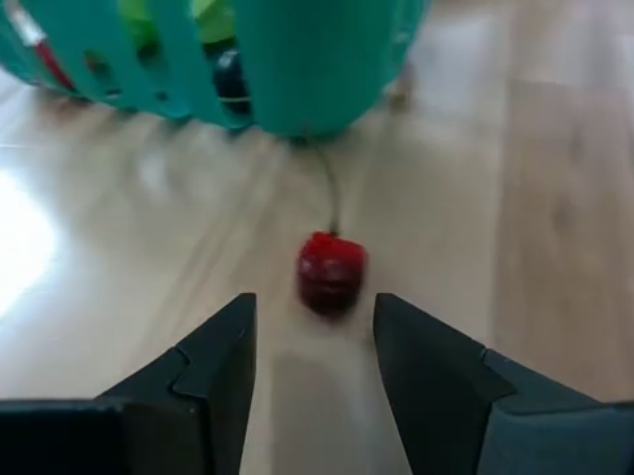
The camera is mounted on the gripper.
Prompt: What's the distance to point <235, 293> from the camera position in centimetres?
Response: 12.4 centimetres

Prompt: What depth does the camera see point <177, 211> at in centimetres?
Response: 14.5 centimetres

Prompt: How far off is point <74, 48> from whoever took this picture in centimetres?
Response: 14.7 centimetres

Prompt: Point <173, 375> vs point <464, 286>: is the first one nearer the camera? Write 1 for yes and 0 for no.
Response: 1

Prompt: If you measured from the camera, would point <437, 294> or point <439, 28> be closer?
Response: Point <437, 294>

